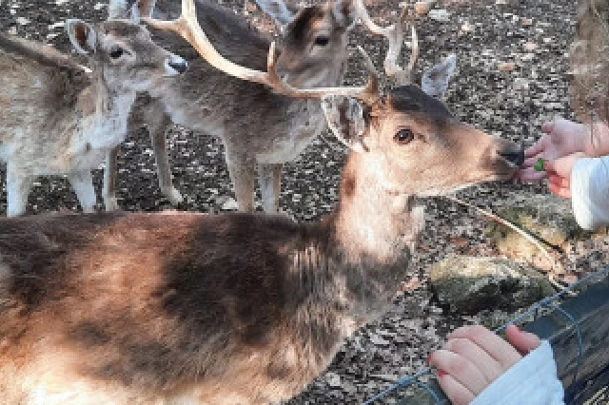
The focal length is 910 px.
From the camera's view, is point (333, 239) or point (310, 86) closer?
point (333, 239)

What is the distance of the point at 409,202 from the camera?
12.3ft

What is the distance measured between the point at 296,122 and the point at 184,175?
1.06 metres

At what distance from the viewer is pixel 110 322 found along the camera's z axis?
128 inches

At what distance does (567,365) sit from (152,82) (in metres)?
3.68

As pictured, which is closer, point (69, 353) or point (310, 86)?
point (69, 353)

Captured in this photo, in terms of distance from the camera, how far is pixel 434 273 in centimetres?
470

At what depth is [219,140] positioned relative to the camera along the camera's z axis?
6.33 m

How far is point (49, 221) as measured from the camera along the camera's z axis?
3.41 metres

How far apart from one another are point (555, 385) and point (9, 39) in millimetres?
4435

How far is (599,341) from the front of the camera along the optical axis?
216cm

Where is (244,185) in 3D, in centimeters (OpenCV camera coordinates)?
(-36, -10, 543)

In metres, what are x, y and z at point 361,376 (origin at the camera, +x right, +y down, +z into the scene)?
(0.27, 0.82, 4.33)

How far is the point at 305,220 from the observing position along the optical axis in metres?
5.55

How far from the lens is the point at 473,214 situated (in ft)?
17.3

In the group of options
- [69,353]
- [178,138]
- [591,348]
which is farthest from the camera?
[178,138]

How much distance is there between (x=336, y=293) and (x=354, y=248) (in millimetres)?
199

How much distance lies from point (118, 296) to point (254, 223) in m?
0.61

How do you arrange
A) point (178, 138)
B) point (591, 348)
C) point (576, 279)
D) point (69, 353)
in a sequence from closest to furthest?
point (591, 348) < point (69, 353) < point (576, 279) < point (178, 138)

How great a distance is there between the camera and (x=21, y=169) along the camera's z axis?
5.13m

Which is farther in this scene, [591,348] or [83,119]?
[83,119]

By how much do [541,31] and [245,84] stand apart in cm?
280

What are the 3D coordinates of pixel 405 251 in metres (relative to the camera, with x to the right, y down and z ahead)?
(0.41, 0.20, 3.70)
